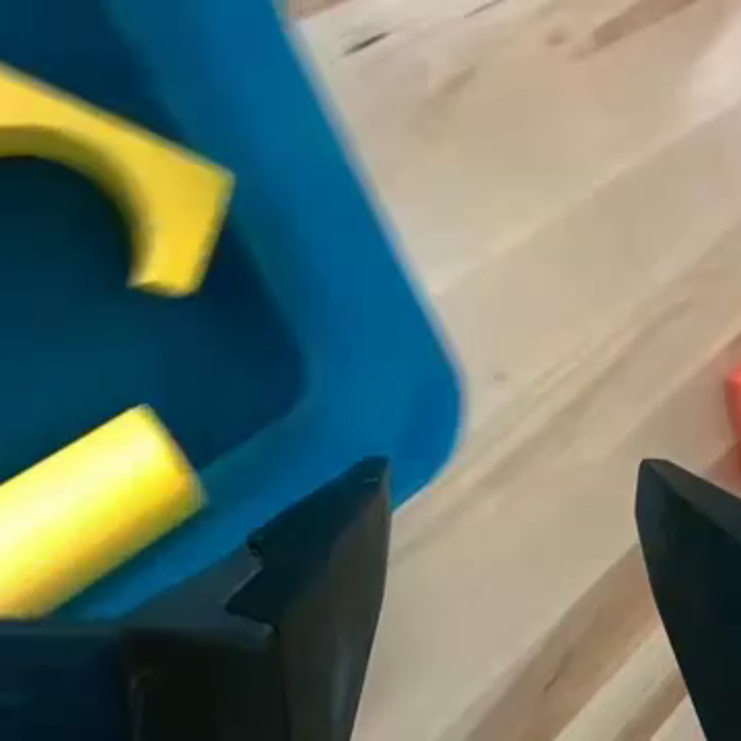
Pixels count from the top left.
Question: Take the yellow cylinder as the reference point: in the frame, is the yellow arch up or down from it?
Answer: up

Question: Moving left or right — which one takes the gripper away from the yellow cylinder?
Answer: right

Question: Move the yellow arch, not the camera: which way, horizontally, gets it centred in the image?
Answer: right

